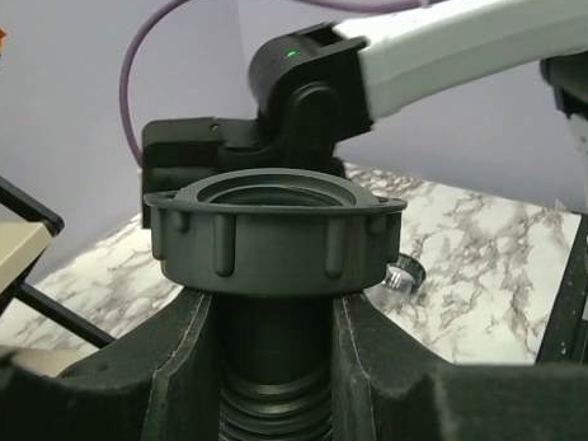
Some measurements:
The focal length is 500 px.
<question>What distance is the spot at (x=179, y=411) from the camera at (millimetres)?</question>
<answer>approximately 86 mm</answer>
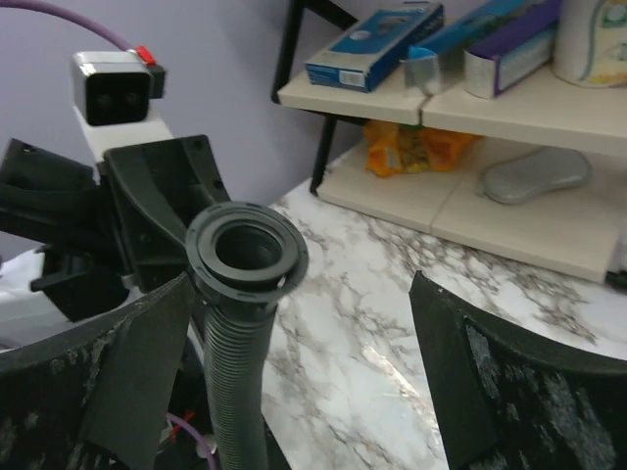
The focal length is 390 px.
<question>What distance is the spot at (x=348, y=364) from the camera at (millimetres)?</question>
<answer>approximately 527 mm</answer>
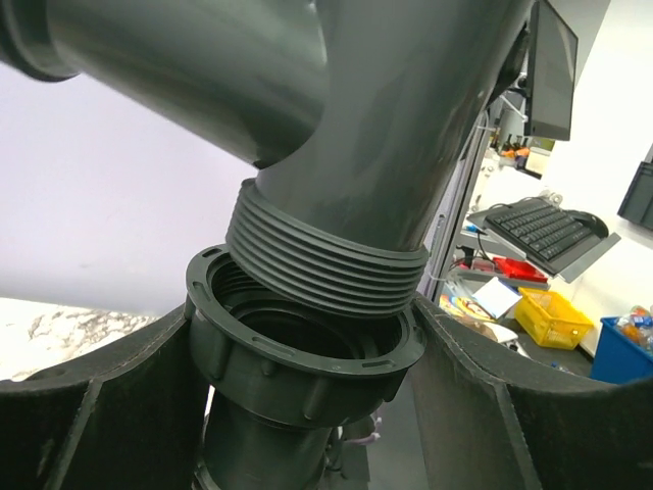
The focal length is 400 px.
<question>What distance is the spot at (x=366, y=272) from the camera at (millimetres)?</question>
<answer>approximately 99 mm</answer>
